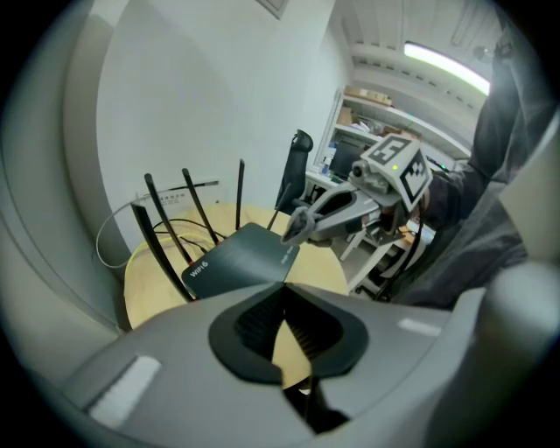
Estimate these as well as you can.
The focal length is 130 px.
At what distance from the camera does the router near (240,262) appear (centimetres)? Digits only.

26.8

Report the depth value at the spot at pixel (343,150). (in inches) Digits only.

53.7

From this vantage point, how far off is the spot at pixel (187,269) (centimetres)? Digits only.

21.5

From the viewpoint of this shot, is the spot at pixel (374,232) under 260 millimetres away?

Yes

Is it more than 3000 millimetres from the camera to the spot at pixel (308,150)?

No

